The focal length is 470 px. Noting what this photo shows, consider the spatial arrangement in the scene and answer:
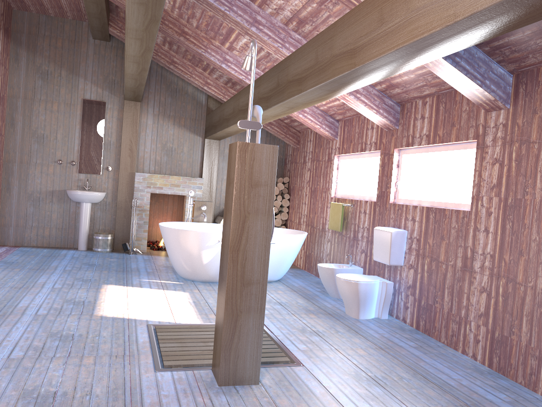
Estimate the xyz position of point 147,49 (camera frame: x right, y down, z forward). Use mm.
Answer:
(-1192, -1489, 4546)

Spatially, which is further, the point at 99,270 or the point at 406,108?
the point at 99,270

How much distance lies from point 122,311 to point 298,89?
2497 mm

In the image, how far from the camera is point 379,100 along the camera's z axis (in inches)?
193

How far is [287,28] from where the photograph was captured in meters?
4.58

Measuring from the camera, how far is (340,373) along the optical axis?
10.5ft

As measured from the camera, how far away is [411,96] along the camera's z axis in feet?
15.3

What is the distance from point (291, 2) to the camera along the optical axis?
4113 mm

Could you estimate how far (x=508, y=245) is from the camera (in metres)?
3.44

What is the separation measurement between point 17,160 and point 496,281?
22.7 feet

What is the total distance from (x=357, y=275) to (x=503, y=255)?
5.34 ft

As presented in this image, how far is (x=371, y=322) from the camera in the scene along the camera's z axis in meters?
4.56

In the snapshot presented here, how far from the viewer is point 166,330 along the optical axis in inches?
149

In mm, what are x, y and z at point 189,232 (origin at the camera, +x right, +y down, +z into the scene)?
(-960, 345, 5508)

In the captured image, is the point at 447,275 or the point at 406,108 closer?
the point at 447,275

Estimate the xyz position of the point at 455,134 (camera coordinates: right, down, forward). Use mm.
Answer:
(1610, -596, 4084)

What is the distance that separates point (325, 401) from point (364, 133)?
3.68 metres

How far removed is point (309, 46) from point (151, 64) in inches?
195

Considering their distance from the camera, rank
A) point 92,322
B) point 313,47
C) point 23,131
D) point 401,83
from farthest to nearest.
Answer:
point 23,131
point 401,83
point 92,322
point 313,47

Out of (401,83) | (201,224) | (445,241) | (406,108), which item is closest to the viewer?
(445,241)

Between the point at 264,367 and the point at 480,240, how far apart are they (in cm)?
196

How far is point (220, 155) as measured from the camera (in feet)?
27.2

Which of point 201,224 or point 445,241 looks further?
point 201,224
